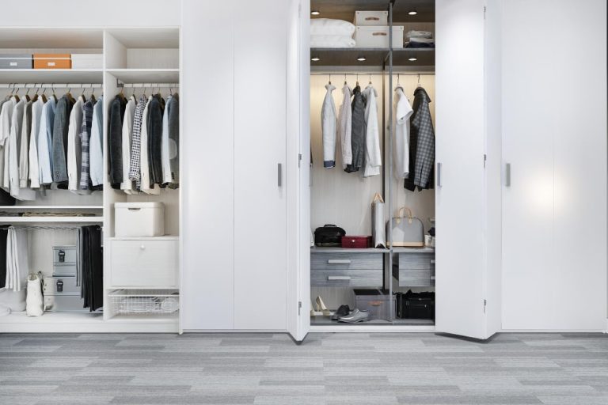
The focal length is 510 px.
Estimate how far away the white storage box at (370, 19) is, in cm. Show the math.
Opposite edges: (354, 18), (387, 18)
Physical span ≈ 28.1 cm
Span in pixels = 387 − 354 = 33 px
Depth = focal length × physical span ÷ span in pixels = 510 × 28.1 ÷ 33 = 434.3 cm
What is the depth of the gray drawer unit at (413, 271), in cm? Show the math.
Opposite edges: (392, 269), (435, 269)
Physical span ≈ 34.7 cm
Span in pixels = 435 − 392 = 43 px
Depth = focal length × physical span ÷ span in pixels = 510 × 34.7 ÷ 43 = 411.6 cm
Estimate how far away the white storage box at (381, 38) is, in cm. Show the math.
Opposite edges: (354, 36), (403, 36)
Physical span ≈ 40.7 cm
Span in pixels = 403 − 354 = 49 px
Depth = focal length × physical span ÷ span in pixels = 510 × 40.7 ÷ 49 = 423.6 cm
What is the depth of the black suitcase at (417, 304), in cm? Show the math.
Opposite edges: (395, 304), (434, 304)
Physical span ≈ 32.3 cm
Span in pixels = 434 − 395 = 39 px
Depth = focal length × physical span ÷ span in pixels = 510 × 32.3 ÷ 39 = 422.4 cm
